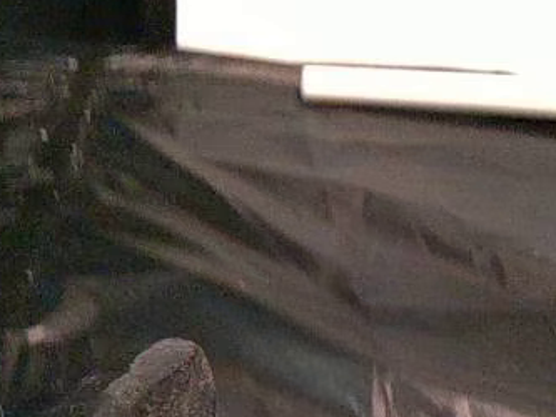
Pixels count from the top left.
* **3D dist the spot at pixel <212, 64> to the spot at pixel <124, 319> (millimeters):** 315
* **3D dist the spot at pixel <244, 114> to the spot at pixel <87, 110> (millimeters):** 100
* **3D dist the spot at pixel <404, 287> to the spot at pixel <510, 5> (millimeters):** 444
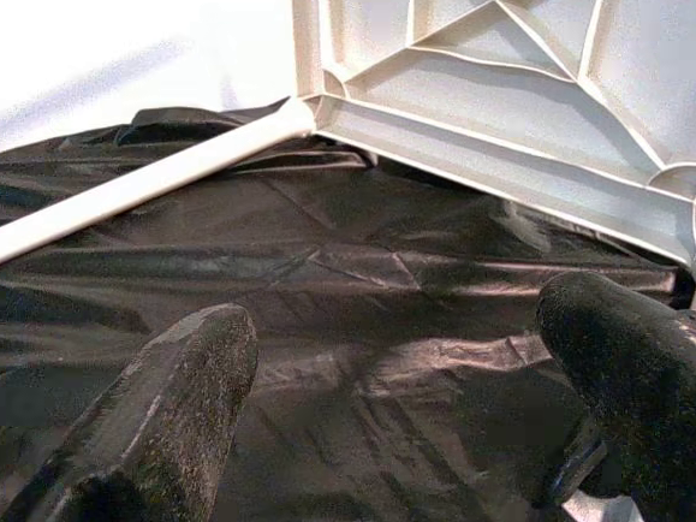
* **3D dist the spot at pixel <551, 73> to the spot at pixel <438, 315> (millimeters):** 224
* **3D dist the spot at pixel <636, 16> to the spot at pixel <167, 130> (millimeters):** 446
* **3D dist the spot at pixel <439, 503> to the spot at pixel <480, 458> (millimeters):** 36
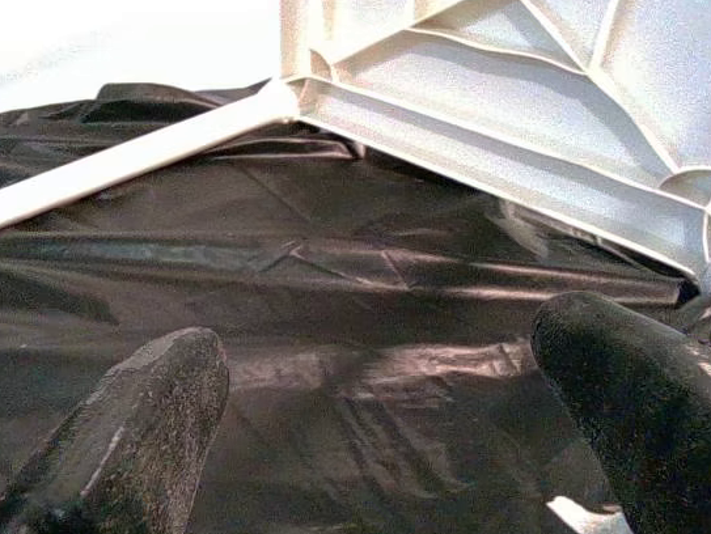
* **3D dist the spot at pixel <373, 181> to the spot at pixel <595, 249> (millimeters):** 181
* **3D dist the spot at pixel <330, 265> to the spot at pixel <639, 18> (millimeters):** 260
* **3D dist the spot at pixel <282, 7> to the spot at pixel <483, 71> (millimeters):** 190
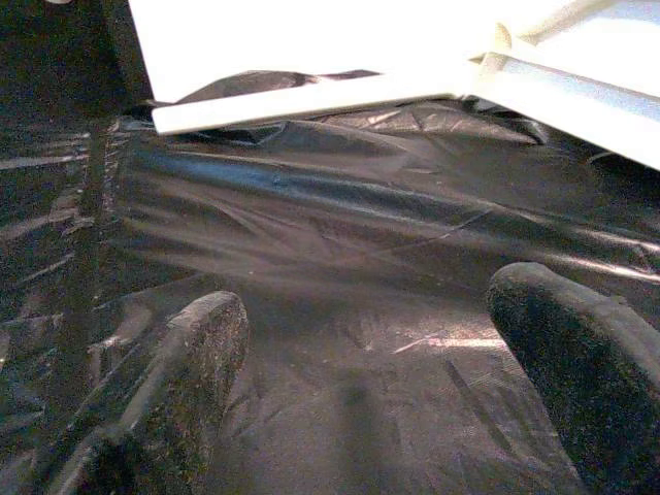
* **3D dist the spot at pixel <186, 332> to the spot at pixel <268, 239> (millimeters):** 223
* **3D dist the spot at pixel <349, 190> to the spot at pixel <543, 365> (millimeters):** 273
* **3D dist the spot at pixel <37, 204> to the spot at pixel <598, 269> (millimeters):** 412
